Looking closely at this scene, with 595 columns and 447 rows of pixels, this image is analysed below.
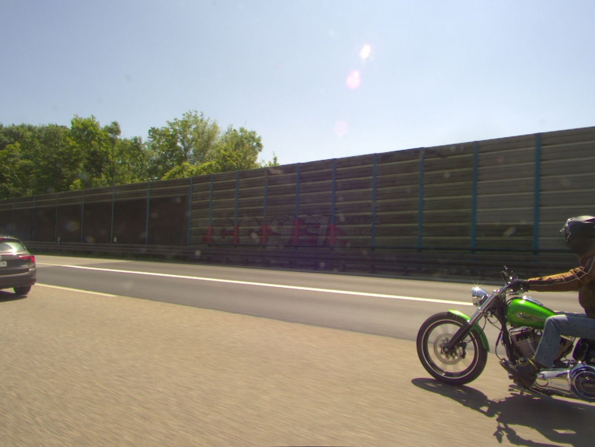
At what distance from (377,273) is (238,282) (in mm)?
5707

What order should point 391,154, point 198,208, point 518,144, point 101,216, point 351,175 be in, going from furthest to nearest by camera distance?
1. point 101,216
2. point 198,208
3. point 351,175
4. point 391,154
5. point 518,144

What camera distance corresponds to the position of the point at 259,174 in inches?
766

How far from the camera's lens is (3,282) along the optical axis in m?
8.03

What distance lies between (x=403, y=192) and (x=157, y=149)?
30850 millimetres

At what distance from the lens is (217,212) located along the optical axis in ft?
69.1

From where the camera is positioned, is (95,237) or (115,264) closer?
(115,264)

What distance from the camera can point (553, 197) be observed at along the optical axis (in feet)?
39.9

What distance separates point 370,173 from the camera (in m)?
15.9

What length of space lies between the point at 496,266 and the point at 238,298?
8.50m

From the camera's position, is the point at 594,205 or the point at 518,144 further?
the point at 518,144

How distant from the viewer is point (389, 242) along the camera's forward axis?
15289mm

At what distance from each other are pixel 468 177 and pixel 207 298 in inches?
416

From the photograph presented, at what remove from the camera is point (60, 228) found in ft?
101

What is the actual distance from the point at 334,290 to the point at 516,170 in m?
8.10

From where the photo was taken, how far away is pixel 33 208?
3348cm

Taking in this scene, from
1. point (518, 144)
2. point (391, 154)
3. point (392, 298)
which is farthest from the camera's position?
point (391, 154)

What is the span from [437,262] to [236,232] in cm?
1121

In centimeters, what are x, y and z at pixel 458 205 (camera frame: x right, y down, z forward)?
(618, -68, 1382)

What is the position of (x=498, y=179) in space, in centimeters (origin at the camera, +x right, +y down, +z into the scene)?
(737, -153, 1313)

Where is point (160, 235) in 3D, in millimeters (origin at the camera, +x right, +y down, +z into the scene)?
(-8805, 760, 23778)

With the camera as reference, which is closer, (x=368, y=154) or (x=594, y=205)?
(x=594, y=205)

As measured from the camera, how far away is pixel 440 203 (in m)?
14.2
